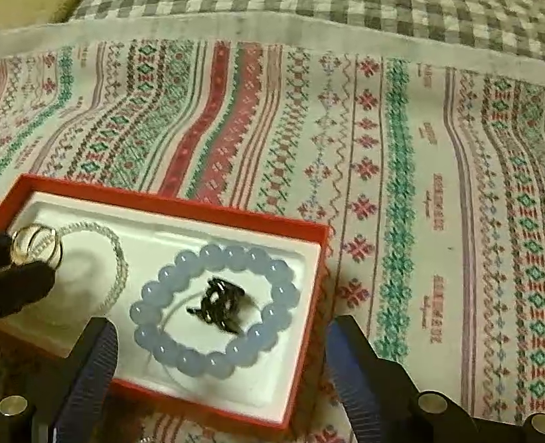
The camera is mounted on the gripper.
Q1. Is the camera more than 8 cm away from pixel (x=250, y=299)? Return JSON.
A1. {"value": true}

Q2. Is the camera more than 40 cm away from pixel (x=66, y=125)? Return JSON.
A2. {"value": false}

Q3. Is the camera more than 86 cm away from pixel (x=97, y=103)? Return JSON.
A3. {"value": false}

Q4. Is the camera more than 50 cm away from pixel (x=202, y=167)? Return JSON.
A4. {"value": false}

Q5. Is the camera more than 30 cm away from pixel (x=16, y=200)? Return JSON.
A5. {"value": false}

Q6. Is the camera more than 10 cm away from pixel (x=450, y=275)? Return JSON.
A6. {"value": true}

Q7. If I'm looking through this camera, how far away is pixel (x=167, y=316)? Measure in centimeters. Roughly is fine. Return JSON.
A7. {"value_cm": 18}

